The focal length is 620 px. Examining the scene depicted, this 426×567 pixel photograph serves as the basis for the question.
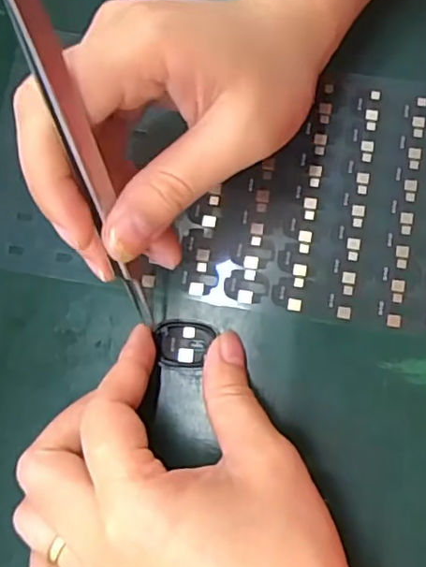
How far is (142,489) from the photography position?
0.193 m

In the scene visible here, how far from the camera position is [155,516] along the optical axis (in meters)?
0.189

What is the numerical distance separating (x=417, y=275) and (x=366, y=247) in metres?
0.024

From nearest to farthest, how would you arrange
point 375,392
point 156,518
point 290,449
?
point 156,518 < point 290,449 < point 375,392

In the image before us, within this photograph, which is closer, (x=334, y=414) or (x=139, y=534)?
(x=139, y=534)

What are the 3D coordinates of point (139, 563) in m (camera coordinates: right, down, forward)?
(-0.022, 0.083, 0.190)

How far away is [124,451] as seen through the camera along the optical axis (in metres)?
0.204

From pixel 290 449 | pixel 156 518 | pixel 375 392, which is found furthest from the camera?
pixel 375 392

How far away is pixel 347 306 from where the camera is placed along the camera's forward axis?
10.00 inches

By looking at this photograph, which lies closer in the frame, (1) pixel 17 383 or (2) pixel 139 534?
(2) pixel 139 534

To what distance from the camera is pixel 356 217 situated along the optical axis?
0.260 m

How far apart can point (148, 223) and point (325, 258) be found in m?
0.088

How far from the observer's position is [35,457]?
0.728 ft

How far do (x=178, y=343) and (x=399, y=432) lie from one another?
96 mm

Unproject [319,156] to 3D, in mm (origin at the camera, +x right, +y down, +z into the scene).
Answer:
(47, -55, 265)

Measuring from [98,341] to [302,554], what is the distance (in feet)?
0.394

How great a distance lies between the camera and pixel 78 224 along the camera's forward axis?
19.6 centimetres

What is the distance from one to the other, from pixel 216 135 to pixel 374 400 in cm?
12.5

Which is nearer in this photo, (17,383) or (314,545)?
(314,545)

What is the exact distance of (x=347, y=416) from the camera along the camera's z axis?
0.248m

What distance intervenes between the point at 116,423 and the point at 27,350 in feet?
0.238

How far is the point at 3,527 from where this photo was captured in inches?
10.06

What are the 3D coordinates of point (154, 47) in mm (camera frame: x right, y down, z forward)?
(-17, -70, 183)
